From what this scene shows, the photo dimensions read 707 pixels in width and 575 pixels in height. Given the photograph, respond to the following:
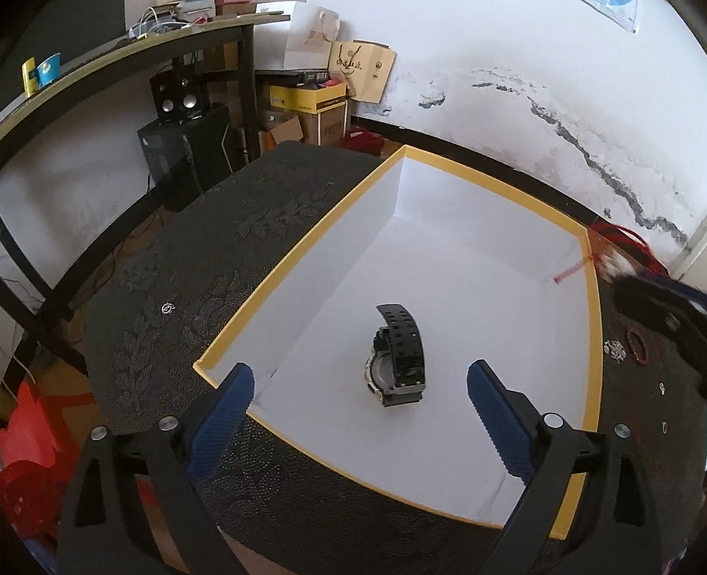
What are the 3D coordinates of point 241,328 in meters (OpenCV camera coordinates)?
(-0.068, 0.025, 0.160)

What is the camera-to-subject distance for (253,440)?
0.653ft

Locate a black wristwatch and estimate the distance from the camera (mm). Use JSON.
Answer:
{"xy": [397, 355], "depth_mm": 191}

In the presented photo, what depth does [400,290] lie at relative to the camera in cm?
30.0

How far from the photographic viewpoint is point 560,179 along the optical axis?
1.167 m

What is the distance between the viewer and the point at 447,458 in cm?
19.8

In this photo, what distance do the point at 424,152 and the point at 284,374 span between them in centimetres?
27.8

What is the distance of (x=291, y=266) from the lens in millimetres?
187

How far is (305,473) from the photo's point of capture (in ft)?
0.614

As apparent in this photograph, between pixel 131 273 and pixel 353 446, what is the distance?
13.60 inches

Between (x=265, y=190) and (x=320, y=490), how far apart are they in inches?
15.60

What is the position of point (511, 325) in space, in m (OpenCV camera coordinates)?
(0.179, 0.044, 0.280)

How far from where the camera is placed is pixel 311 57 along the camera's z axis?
3.227 feet

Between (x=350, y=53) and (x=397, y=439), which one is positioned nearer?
(x=397, y=439)

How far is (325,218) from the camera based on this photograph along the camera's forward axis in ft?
0.668

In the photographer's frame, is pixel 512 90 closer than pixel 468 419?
No

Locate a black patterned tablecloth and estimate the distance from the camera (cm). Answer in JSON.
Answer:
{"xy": [183, 282], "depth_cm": 28.8}

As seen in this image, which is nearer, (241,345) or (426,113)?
(241,345)

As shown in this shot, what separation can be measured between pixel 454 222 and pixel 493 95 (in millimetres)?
1295
